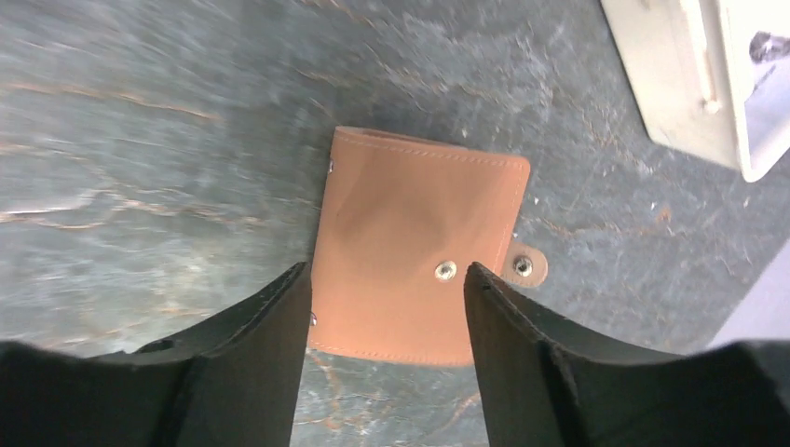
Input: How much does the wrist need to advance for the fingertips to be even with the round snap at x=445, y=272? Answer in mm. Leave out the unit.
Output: 11
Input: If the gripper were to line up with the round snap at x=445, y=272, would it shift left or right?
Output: right
